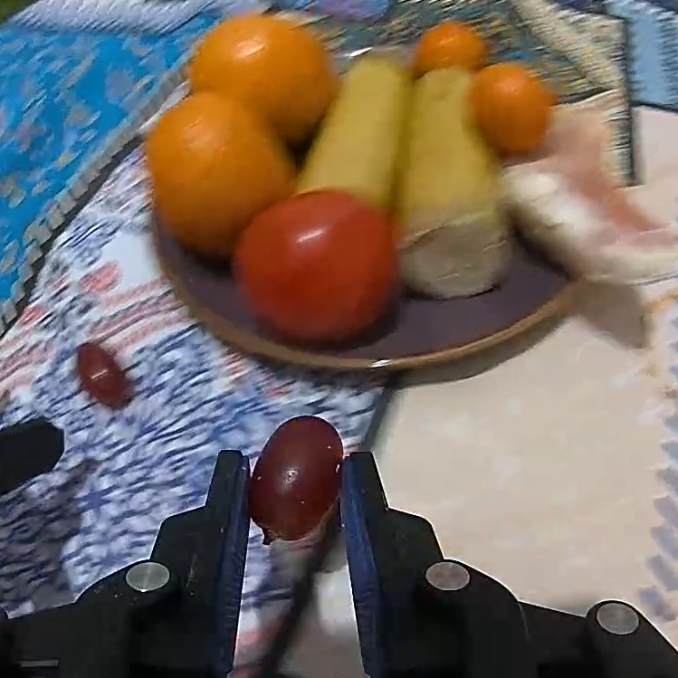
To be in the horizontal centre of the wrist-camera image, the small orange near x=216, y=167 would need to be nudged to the right.
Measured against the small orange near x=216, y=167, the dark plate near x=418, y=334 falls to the right in the image.
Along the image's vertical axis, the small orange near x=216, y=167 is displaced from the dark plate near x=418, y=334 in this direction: up.
